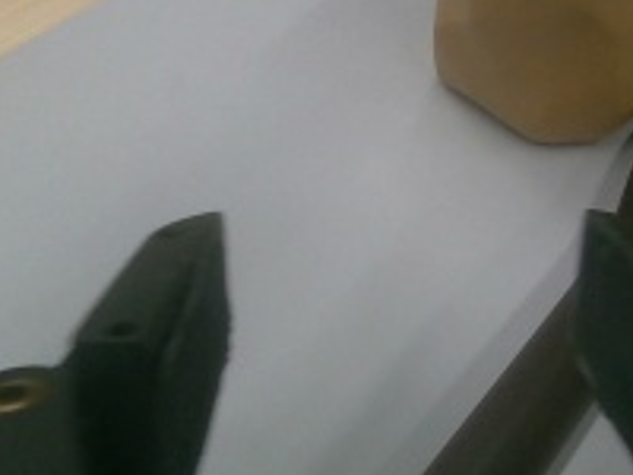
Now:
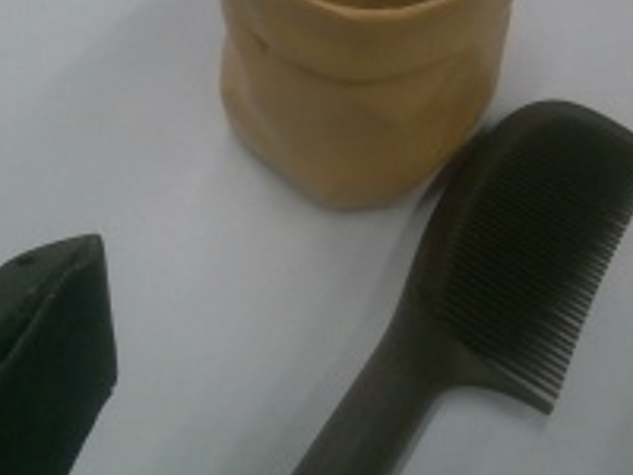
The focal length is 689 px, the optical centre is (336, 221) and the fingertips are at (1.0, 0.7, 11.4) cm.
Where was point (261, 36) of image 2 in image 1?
out of view
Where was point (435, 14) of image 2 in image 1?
out of view
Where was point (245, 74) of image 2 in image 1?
out of view
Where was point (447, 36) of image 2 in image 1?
out of view
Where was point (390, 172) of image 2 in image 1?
[604, 95]
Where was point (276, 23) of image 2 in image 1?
out of view
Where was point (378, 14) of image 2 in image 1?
out of view
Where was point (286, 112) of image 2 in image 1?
[505, 30]
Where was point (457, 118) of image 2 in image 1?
out of view
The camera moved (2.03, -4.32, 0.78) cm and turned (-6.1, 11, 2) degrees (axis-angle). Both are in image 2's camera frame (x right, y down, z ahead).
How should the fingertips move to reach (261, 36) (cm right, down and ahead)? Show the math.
In image 1: out of view, so can't triangulate
Depth ≈ 15.5 cm
Right of the camera = (x - centre x) * depth / focal length = (261 - 336) * 15.5 / 689 = -1.7 cm
Down from the camera = (y - centre y) * depth / focal length = (36 - 221) * 15.5 / 689 = -4.2 cm
From the fingertips = (right, down, depth) - fingertips = (-1.7, -4.2, 15.5) - (1.0, 0.7, 11.4) = (-2.7, -4.9, 4.1) cm
Between the fingers? no
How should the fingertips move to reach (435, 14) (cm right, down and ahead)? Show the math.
In image 1: out of view, so can't triangulate
Depth ≈ 14.3 cm
Right of the camera = (x - centre x) * depth / focal length = (435 - 336) * 14.3 / 689 = 2.1 cm
Down from the camera = (y - centre y) * depth / focal length = (14 - 221) * 14.3 / 689 = -4.3 cm
From the fingertips = (right, down, depth) - fingertips = (2.1, -4.3, 14.3) - (1.0, 0.7, 11.4) = (1.1, -5.0, 2.9) cm
Between the fingers? no
